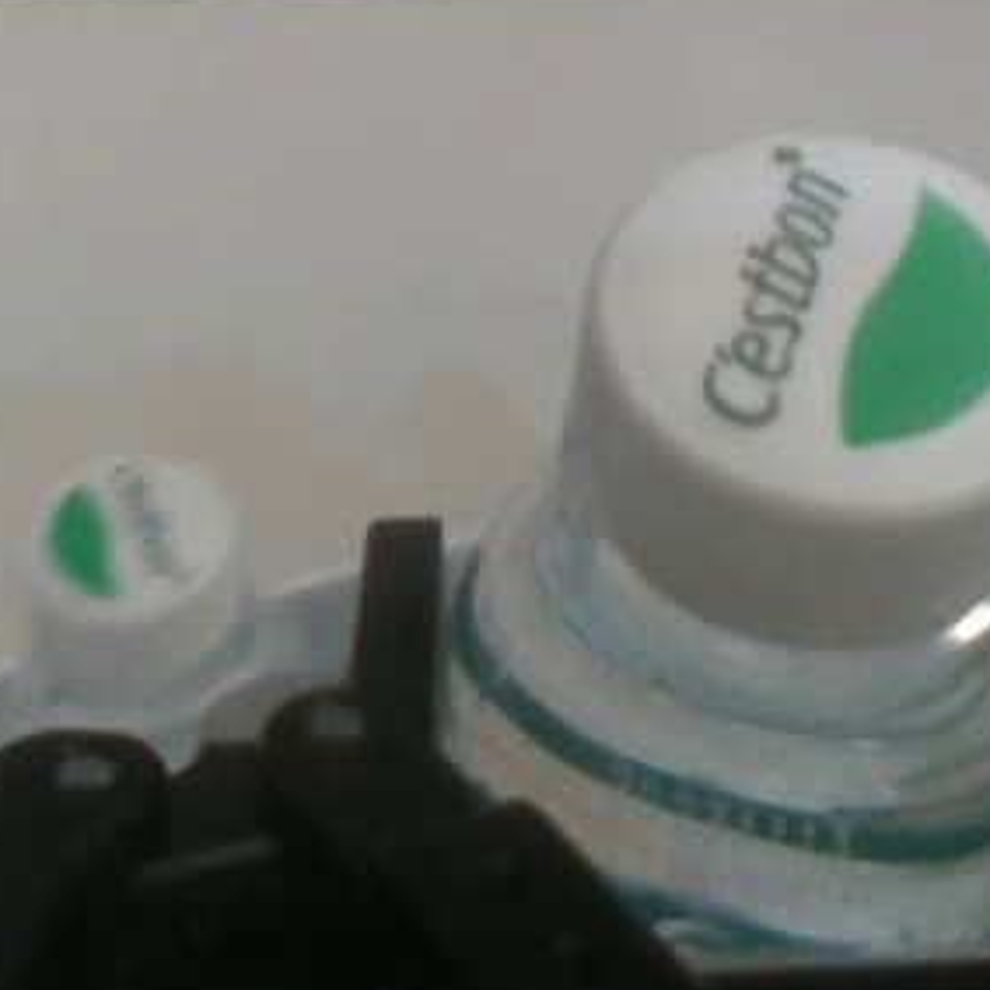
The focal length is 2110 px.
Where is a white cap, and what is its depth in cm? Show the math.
Location: (837, 344)
Edges: (764, 634), (885, 149)
Size in the image = sqrt((885 - 764)**2 + (634 - 149)**2) = 500 px
Actual size ~ 3.6 cm
Distance from the camera = focal length * actual size / size in the image = 2110 * 3.6 / 500 = 15.2 cm
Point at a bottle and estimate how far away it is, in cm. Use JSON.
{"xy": [757, 645], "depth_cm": 14.5}
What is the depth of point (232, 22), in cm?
67.0
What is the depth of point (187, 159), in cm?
62.8
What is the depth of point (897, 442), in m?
0.14
